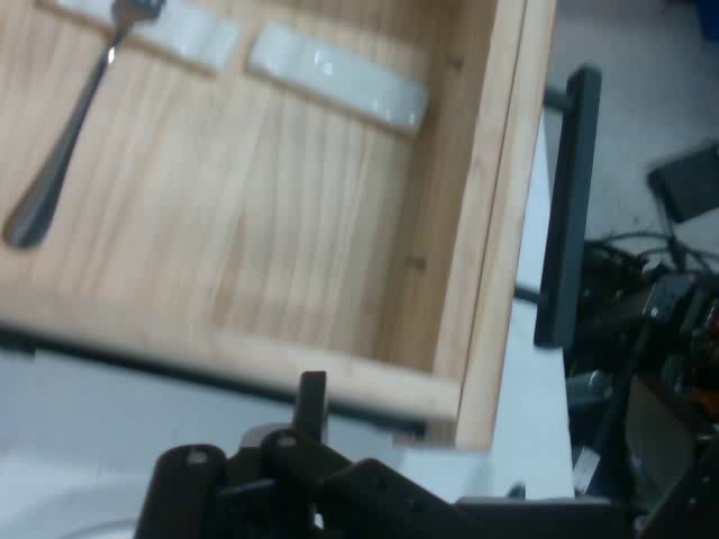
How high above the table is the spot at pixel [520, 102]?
3.7 inches
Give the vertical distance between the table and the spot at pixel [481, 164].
3.6 inches
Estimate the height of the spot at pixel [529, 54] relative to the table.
3.7 inches
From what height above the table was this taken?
15.1 inches
